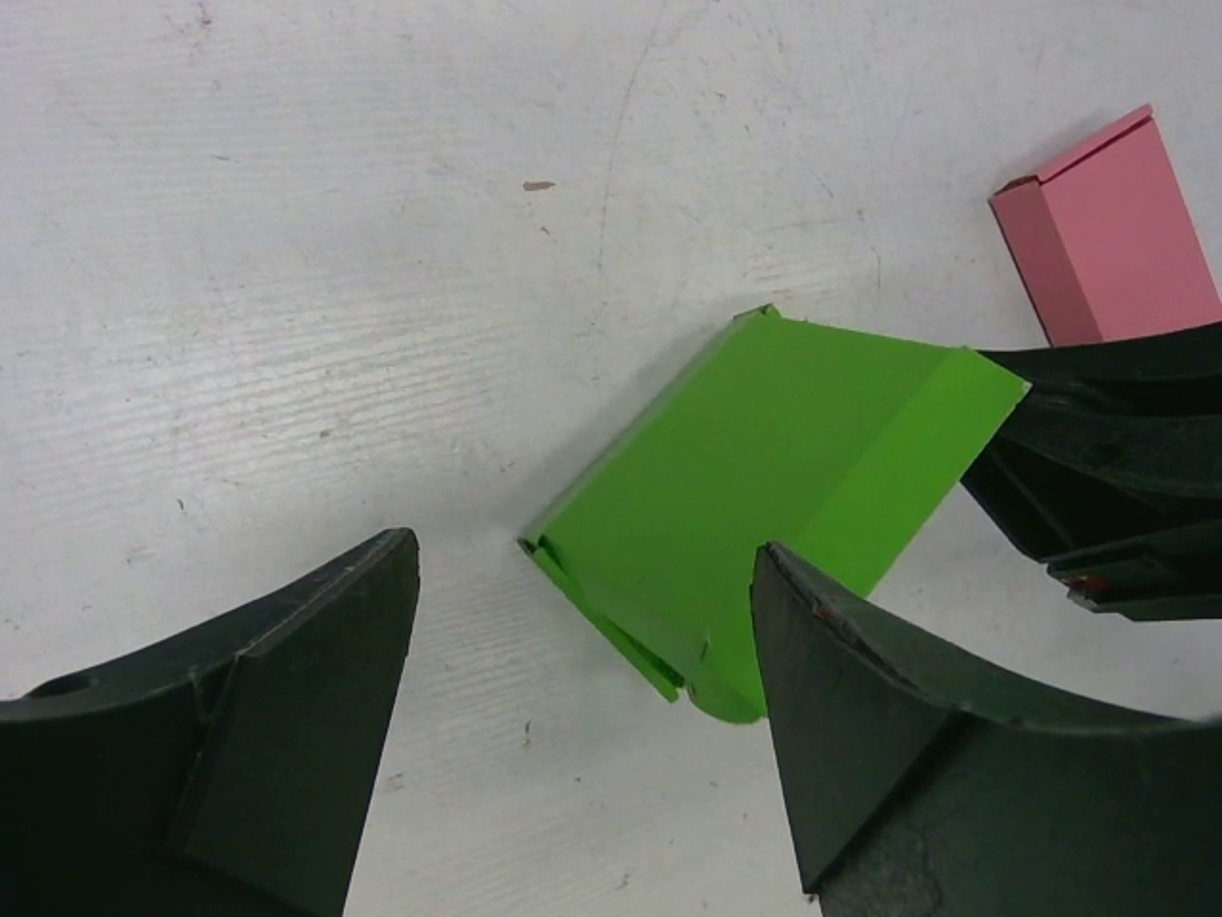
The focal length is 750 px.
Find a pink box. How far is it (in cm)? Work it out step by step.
Location: (1112, 230)
Edges: (1020, 272), (1189, 211)
Apparent size = sqrt((1189 - 1020)^2 + (272 - 211)^2) = 180 px
Actual size: about 9.0 cm
Depth = focal length * actual size / apparent size = 750 * 9.0 / 180 = 37.5 cm
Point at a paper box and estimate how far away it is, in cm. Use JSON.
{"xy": [764, 480], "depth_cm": 22.1}
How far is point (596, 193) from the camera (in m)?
0.29
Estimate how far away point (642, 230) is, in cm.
30.1
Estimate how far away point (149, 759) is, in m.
0.07
